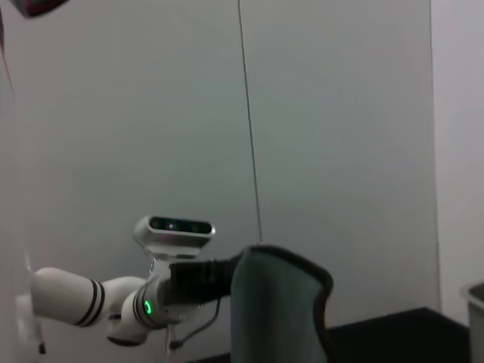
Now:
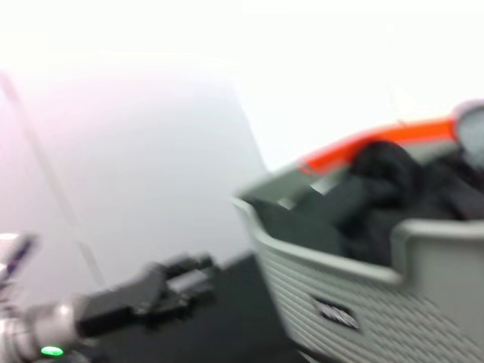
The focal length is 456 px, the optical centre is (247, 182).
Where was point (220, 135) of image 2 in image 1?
[405, 199]
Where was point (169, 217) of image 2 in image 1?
[339, 262]
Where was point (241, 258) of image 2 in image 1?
[391, 318]
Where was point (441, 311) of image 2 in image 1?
out of view
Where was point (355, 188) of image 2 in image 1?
out of view
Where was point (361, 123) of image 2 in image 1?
out of view
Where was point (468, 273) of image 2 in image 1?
out of view
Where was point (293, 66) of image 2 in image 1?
out of view
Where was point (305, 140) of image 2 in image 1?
out of view
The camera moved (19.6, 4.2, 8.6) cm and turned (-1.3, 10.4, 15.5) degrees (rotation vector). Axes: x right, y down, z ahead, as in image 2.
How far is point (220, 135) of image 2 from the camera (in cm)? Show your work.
Same point in image 1: (405, 199)
Lens distortion: small
Corrected for the turn = (405, 199) rotated by (1.3, -10.4, -15.5) degrees = (315, 158)
Shift in x = 315 − 220 = 95 px
Pixels from centre = 315 − 247 = 68 px
Depth = (focal length × move right − pixels from centre × move ahead) ÷ shift = (456 × 19.6 − 68 × 8.6) ÷ 95 = (8937.6 − 584.8) ÷ 95 = 8352.8 ÷ 95 = 87.9 cm
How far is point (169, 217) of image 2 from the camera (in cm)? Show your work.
Same point in image 1: (339, 262)
Lens distortion: small
Corrected for the turn = (339, 262) rotated by (1.3, -10.4, -15.5) degrees = (272, 234)
Shift in x = 272 − 169 = 103 px
Pixels from centre = 272 − 247 = 25 px
Depth = (focal length × move right − pixels from centre × move ahead) ÷ shift = (456 × 19.6 − 25 × 8.6) ÷ 103 = (8937.6 − 215) ÷ 103 = 8722.6 ÷ 103 = 84.7 cm
